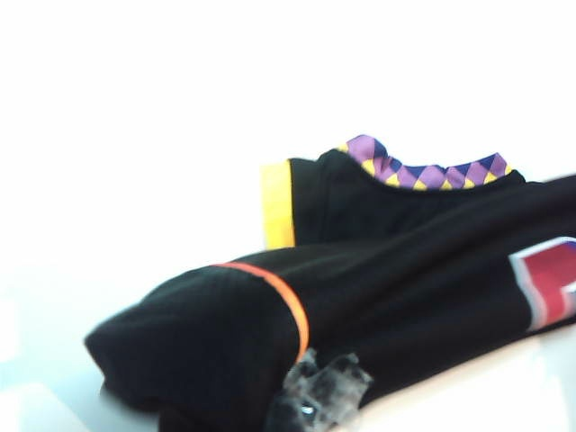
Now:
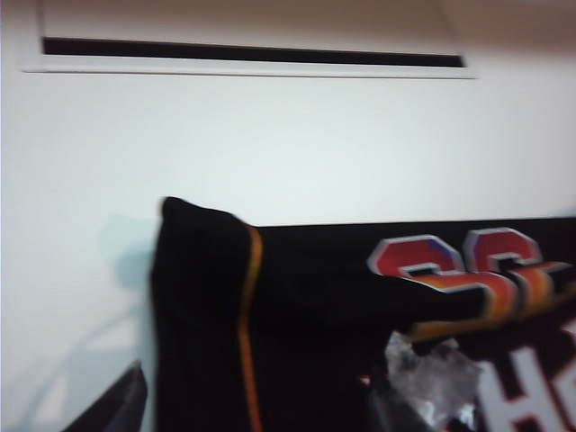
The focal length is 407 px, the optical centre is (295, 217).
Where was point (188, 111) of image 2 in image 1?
out of view
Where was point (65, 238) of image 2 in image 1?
out of view
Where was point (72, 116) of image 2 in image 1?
out of view
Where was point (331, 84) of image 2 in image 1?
out of view
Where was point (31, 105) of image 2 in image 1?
out of view
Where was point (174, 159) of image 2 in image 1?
out of view
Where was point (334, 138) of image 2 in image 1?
out of view
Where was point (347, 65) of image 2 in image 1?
out of view
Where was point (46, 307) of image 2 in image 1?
out of view
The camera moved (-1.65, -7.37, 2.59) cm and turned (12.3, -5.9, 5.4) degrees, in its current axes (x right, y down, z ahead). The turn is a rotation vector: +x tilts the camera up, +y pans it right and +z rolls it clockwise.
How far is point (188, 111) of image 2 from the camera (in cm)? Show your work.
In image 1: out of view, so can't triangulate
Depth ≈ 29.0 cm
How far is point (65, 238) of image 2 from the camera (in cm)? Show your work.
In image 1: out of view, so can't triangulate
Depth ≈ 22.8 cm
